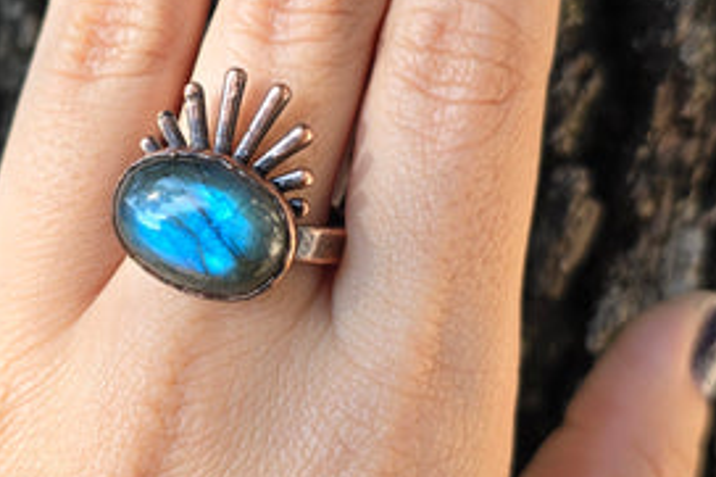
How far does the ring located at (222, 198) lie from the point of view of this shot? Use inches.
About 8.2 in.
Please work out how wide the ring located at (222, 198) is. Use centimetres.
About 2.2 cm.
